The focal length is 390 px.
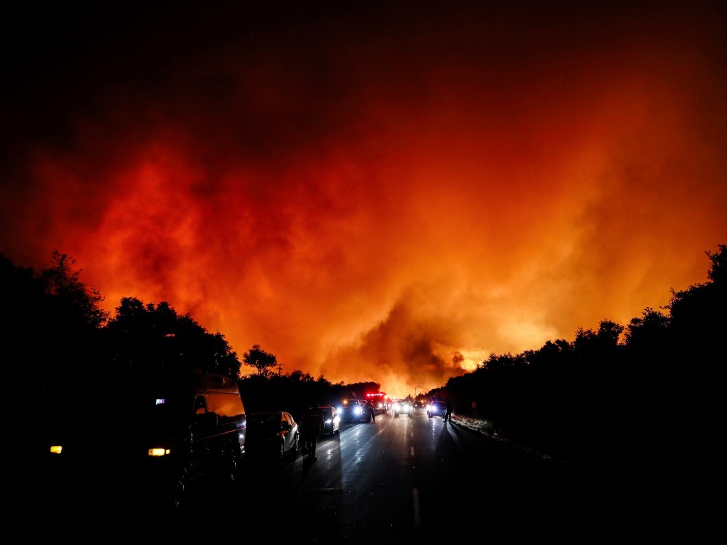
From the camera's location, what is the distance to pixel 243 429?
12187 millimetres

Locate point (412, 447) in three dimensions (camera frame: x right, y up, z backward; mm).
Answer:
(2205, -7849, -17172)

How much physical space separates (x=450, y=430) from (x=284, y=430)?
16.5 m

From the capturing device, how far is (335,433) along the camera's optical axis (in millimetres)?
25811

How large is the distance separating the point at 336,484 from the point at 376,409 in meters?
63.9

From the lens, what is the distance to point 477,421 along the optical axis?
3702cm

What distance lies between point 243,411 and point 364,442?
9024 millimetres

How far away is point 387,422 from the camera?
38050mm

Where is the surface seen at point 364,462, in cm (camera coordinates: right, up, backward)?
(5, -651, -1322)

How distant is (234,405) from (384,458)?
576 centimetres

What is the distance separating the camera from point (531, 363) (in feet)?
182

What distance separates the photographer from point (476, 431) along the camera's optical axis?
2623 centimetres

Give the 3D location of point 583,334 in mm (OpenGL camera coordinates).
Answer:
(29780, -8333, -50305)

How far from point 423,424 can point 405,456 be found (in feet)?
67.0

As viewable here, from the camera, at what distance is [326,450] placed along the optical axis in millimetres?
16709

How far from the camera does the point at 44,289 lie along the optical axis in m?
32.5

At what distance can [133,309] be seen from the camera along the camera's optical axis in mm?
64597
